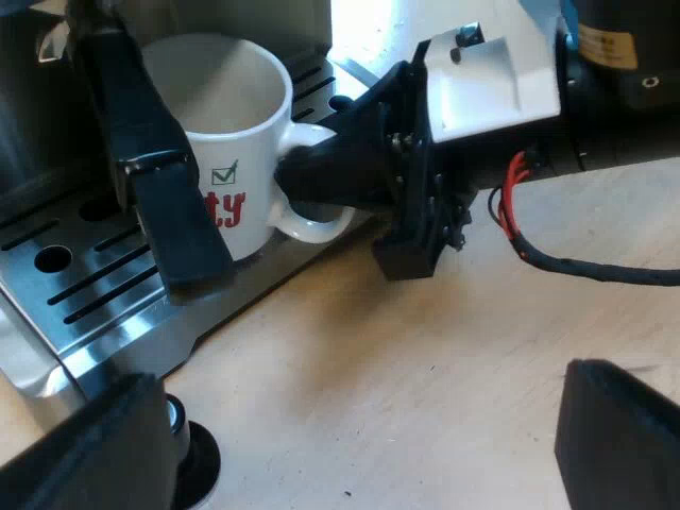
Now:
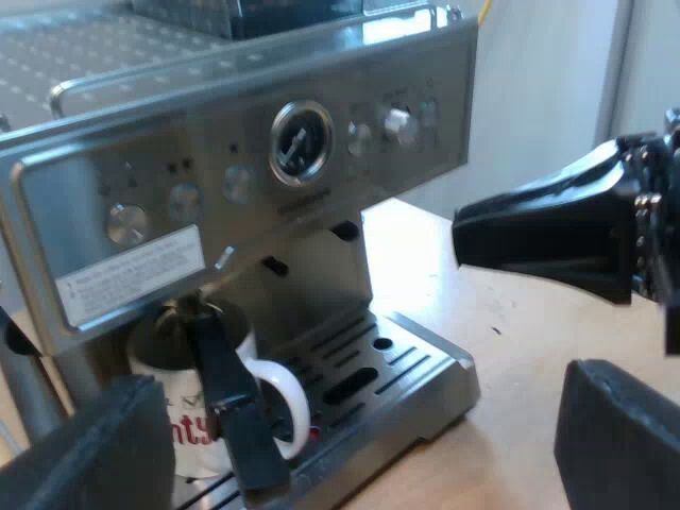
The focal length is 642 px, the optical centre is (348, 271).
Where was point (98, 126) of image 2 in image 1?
out of view
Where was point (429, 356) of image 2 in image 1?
hidden
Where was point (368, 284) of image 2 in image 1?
[327, 28]
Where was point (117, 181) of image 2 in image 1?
out of view
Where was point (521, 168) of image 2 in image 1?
out of view
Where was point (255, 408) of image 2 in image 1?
[186, 169]
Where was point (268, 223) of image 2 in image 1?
out of view
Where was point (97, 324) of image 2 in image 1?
out of view
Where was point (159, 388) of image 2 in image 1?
on the gripper
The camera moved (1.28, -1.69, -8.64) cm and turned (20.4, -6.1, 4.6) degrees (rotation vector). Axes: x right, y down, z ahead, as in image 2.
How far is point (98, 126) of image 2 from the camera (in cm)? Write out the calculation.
In image 1: out of view, so can't triangulate
Depth by eye ≈ 26.4 cm
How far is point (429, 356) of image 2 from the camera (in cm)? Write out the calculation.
In image 1: hidden, so can't triangulate
Depth by eye ≈ 54.1 cm
